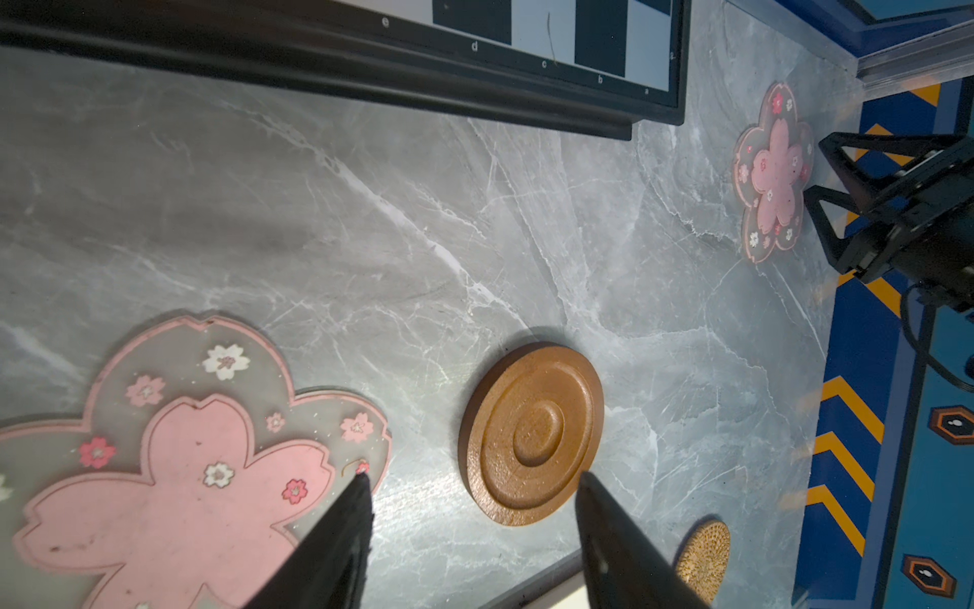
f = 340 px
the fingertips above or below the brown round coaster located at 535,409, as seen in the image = below
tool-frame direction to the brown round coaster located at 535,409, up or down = down
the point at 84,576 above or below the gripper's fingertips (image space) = below
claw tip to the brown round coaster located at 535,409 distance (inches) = 5.2
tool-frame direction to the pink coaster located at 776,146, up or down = up
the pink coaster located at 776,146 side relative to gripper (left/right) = right
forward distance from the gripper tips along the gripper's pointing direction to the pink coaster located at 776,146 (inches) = 11.6
